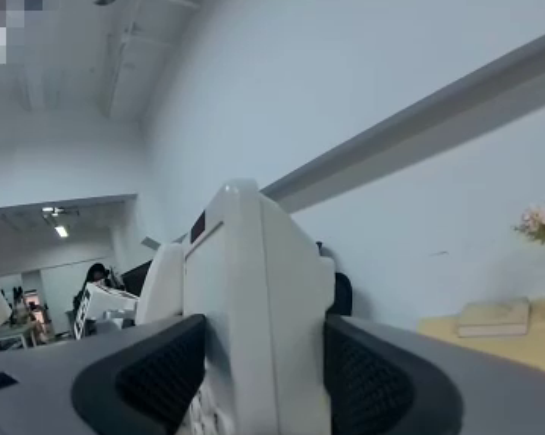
Range to the spot at pixel (164, 88)?
[A] 415 cm [B] 207 cm
B

Give the depth of the spot at pixel (122, 112) relative to the camera.
[A] 104 cm [B] 249 cm [C] 161 cm
B

What distance is the spot at pixel (261, 273) from the camera at?
[A] 4 cm [B] 8 cm
B

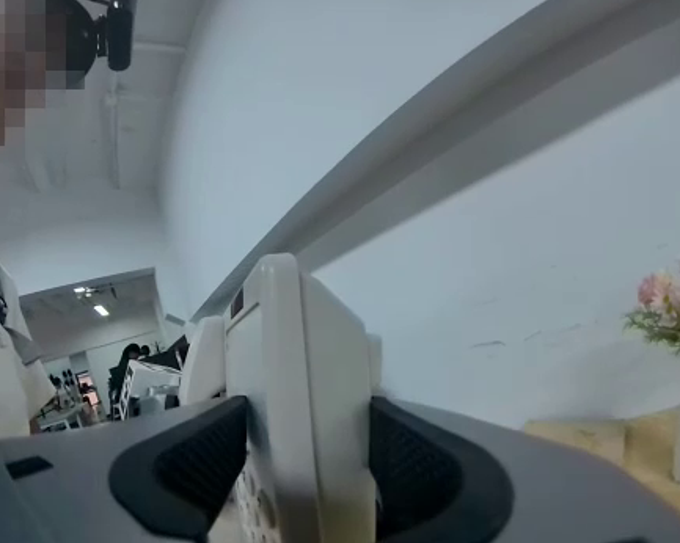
Range to the spot at pixel (132, 316)?
[A] 460 cm [B] 932 cm
A

Give the depth of the spot at pixel (175, 239) relative to the camera.
[A] 199 cm [B] 293 cm [C] 430 cm
A

What distance is the spot at pixel (230, 283) from the camera at?
[A] 89 cm [B] 185 cm [C] 128 cm [D] 61 cm
C

